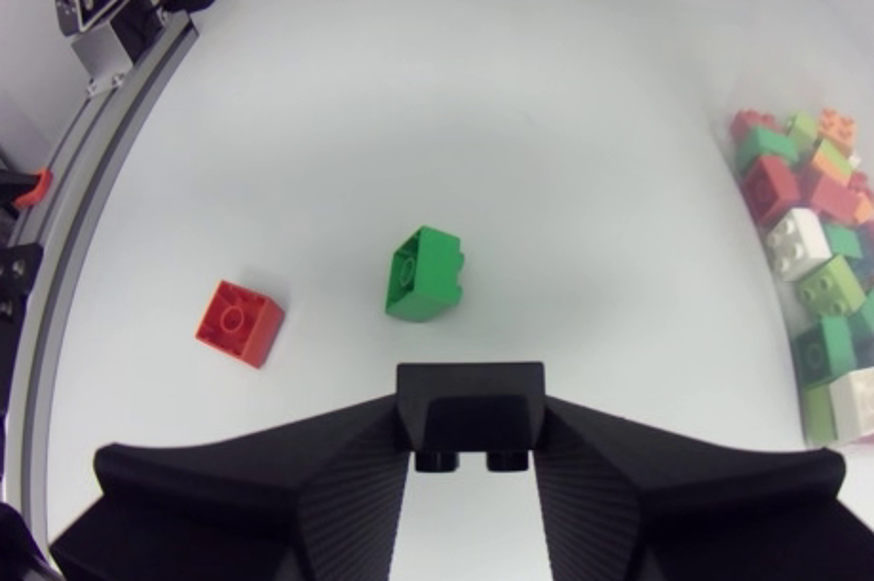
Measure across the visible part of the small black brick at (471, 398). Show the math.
Actual span ≈ 2.0 cm
Endpoints: (471, 363), (471, 450)
Span in the image = 450 - 363 = 87 px
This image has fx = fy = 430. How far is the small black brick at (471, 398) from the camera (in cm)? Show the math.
Distance = focal length × actual span / span in the image = 430 × 2.0 / 87 = 9.9 cm
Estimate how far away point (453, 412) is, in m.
0.095
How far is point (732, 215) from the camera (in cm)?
23.0
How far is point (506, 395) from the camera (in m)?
0.095
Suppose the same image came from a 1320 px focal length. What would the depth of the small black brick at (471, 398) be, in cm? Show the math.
Distance = focal length × actual span / span in the image = 1320 × 2.0 / 87 = 30.3 cm
